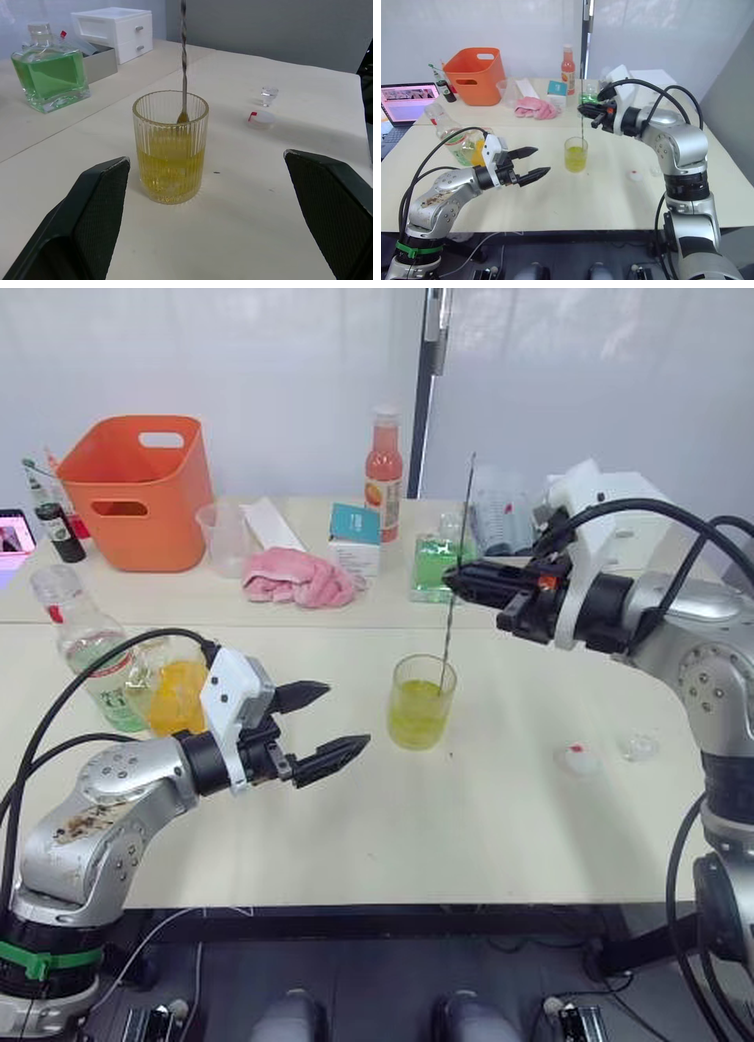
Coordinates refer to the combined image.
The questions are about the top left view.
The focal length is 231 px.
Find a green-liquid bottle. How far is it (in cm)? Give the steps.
Location: (49, 75)
Opposite edges: (18, 77), (81, 51)
Apparent span = √((81 - 18)² + (77 - 51)²) = 68 px
Actual span ≈ 10.6 cm
Distance from the camera = focal length × actual span / apparent span = 231 × 10.6 / 68 = 36.0 cm
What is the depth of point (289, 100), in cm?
44.3
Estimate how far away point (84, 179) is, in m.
0.073
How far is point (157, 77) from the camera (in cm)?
52.9
